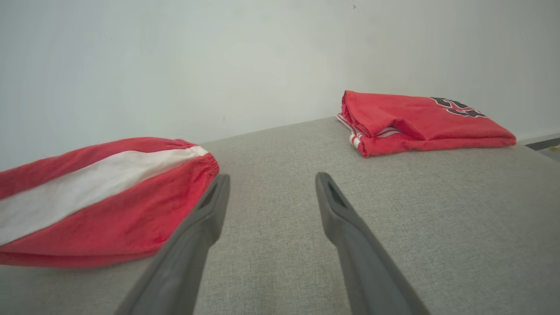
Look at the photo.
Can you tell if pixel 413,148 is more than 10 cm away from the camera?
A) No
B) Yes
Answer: B
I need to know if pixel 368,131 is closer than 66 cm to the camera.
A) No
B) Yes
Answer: B
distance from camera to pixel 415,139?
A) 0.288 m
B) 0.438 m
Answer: A
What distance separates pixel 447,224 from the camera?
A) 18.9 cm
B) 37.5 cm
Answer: A
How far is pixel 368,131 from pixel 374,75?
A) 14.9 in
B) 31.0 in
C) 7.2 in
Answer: A
